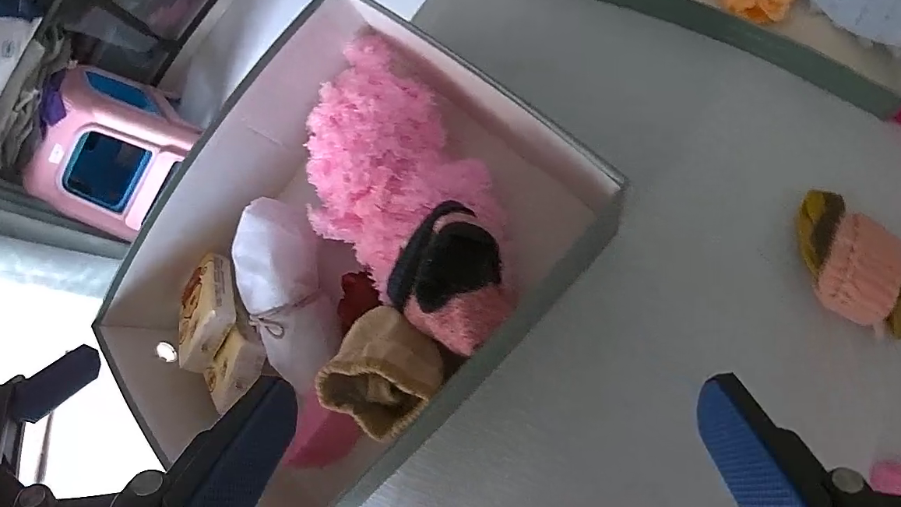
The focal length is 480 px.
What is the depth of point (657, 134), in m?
0.27
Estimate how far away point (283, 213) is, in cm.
25.4
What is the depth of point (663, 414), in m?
0.24
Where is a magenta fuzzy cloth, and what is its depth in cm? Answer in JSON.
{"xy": [380, 170], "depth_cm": 23.5}
